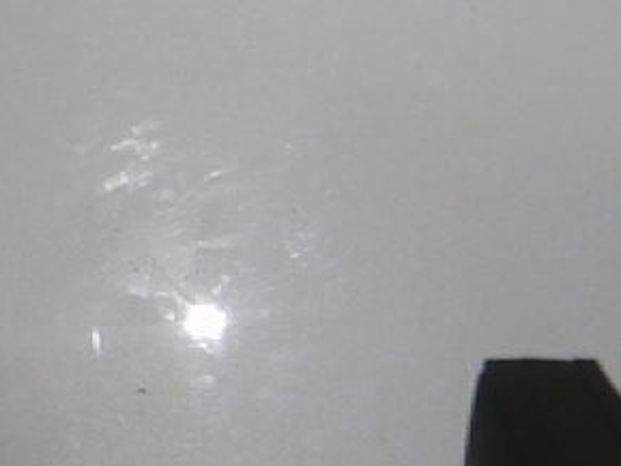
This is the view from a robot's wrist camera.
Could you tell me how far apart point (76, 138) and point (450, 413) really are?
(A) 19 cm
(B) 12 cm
(A)
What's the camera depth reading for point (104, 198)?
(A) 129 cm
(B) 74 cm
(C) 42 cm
(C)
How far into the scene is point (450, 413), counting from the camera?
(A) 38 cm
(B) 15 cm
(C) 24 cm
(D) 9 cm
(A)
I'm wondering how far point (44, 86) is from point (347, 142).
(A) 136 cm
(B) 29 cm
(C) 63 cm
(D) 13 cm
(D)
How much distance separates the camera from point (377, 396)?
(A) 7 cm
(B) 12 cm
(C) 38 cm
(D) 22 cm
(C)
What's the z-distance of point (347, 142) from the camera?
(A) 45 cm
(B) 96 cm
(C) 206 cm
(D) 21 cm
(A)
